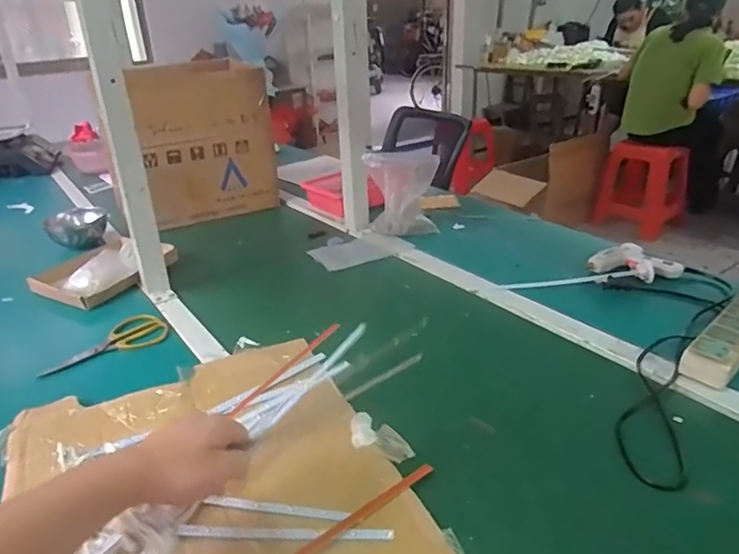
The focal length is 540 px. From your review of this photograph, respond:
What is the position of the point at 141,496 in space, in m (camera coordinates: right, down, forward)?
(-0.156, 0.150, 0.363)

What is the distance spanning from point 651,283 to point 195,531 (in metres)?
0.778

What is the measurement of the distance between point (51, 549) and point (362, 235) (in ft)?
3.010

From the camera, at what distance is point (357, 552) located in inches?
18.52

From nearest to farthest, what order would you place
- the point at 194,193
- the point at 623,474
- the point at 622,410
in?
the point at 623,474, the point at 622,410, the point at 194,193

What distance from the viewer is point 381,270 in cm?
97.0

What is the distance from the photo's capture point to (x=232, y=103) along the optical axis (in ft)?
4.038

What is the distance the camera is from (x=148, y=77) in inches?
43.95

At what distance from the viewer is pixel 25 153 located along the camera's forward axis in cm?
188.7

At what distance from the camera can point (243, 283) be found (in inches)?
43.95

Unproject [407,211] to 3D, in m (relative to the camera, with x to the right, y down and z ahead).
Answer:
(0.077, -0.136, 1.130)

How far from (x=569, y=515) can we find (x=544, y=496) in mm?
30

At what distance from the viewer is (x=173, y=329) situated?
2.717ft

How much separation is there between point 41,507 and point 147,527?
0.304 ft

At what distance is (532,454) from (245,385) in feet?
1.167

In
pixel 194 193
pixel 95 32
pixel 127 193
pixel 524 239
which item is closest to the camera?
pixel 95 32

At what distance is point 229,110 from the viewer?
1236mm

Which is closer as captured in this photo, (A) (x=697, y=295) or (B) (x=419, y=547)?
(B) (x=419, y=547)

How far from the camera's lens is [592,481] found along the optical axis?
1.918 ft

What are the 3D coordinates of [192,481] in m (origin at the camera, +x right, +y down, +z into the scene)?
(-0.128, 0.148, 0.385)

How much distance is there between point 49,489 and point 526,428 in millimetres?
493

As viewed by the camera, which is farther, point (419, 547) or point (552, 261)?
point (552, 261)

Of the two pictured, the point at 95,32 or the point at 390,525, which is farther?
the point at 95,32
